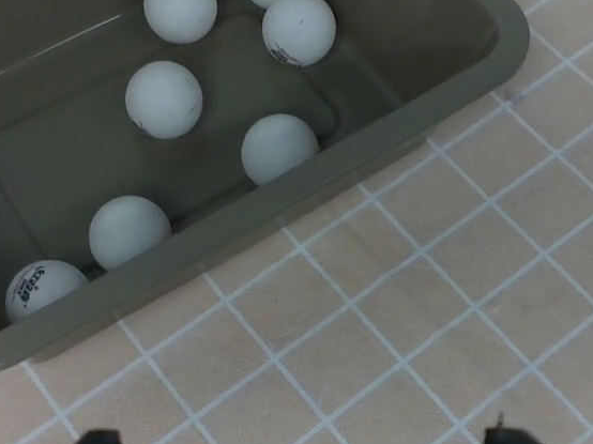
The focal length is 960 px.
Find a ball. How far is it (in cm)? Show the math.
Pixel: (181, 0)
Edges: (143, 5), (217, 5)
Size in pixels = 217 - 143 = 74 px
Physical size ≈ 4.0 cm
Depth = focal length * physical size / size in pixels = 960 * 4.0 / 74 = 51.9 cm
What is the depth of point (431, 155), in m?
0.52
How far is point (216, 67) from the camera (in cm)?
53.9
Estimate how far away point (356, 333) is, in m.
0.47
